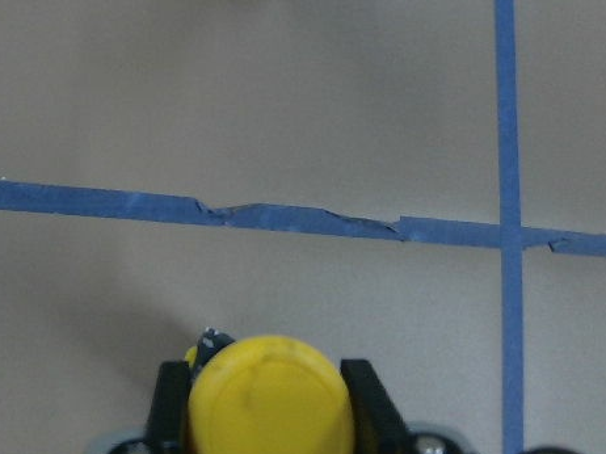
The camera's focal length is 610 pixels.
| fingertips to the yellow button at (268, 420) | 2.3 cm |
